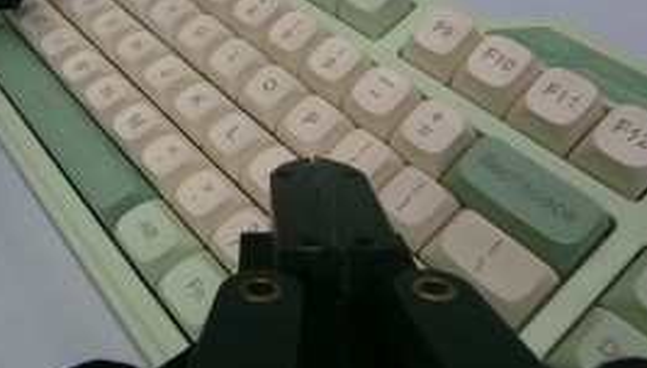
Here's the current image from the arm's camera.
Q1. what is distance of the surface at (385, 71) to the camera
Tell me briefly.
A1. It's 15.5 cm away.

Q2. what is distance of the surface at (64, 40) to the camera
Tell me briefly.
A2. It's 18.8 cm away.

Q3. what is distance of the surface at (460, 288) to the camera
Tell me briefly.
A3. It's 7.0 cm away.

